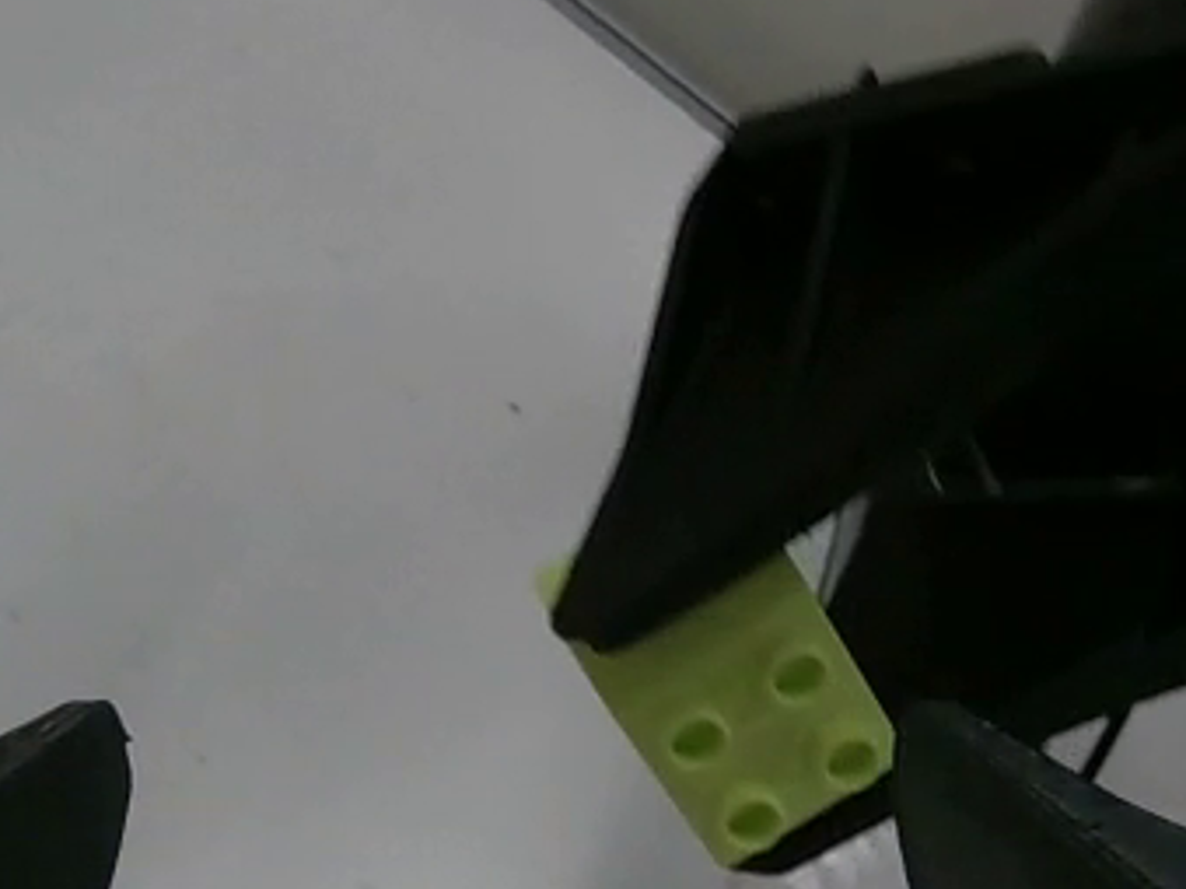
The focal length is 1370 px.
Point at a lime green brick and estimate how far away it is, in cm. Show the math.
Position in the image: (746, 708)
Edges: (646, 762), (839, 641)
Size in the image = √((839 − 646)² + (762 − 641)²) = 228 px
Actual size ≈ 3.1 cm
Distance from the camera = focal length × actual size ÷ size in the image = 1370 × 3.1 ÷ 228 = 18.6 cm
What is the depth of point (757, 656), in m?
0.182
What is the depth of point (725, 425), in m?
0.182
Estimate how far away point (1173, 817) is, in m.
0.607
